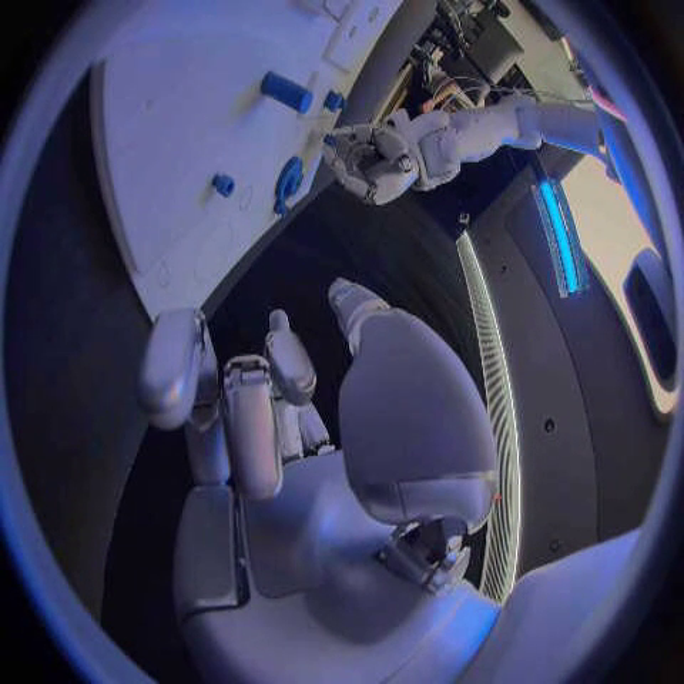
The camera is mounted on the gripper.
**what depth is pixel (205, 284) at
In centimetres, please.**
19.5 centimetres.

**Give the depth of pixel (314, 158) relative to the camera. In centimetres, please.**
31.0 centimetres.

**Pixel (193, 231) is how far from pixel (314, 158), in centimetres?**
29.1 centimetres.

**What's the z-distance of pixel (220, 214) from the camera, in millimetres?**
151 millimetres.

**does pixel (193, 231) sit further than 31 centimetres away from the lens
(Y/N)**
N.

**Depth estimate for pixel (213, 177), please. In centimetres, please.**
11.2 centimetres.

